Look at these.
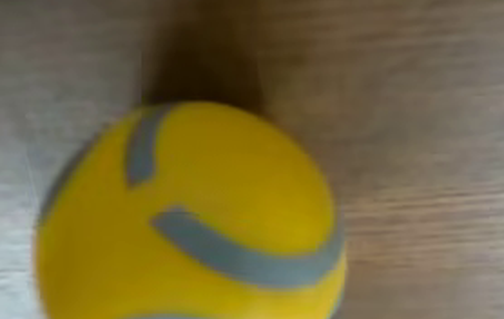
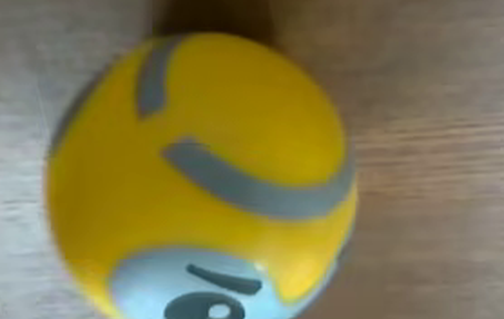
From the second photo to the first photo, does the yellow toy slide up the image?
no
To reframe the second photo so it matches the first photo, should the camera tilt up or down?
up
